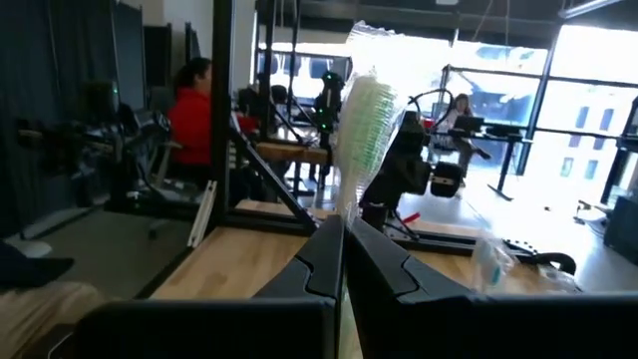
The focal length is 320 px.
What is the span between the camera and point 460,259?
69.5cm

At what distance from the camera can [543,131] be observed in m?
4.229

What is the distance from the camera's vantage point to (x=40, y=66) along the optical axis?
7.311 ft

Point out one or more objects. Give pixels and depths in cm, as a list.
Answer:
- green wrapped toothbrush (365,125): 11.1 cm
- table (224,263): 59.5 cm

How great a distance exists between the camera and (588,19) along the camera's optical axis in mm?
3934

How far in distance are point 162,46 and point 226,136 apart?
11.321 feet

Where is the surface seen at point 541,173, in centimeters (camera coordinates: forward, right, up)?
(434.9, 304.1, 4.1)

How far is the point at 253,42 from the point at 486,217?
3053 mm

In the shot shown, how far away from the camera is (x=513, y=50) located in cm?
410.5

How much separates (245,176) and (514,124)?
3.936 metres

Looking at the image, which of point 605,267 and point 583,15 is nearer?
point 605,267

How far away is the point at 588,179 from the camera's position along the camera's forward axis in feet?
13.937

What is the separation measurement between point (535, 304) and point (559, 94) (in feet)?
17.334

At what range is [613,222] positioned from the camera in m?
2.824

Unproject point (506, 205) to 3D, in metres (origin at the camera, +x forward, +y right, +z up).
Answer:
(3.589, 2.114, -0.332)

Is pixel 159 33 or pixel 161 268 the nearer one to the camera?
pixel 161 268

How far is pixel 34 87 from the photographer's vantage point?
2201 mm

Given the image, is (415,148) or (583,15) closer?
(415,148)
